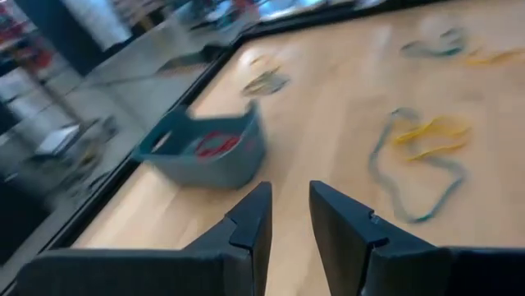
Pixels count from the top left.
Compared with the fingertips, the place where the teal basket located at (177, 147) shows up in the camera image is higher.
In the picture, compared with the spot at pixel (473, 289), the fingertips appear higher.
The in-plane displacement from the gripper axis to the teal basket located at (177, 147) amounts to 14 centimeters to the left and 7 centimeters down.
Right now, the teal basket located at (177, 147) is 31 centimeters from the gripper tips.
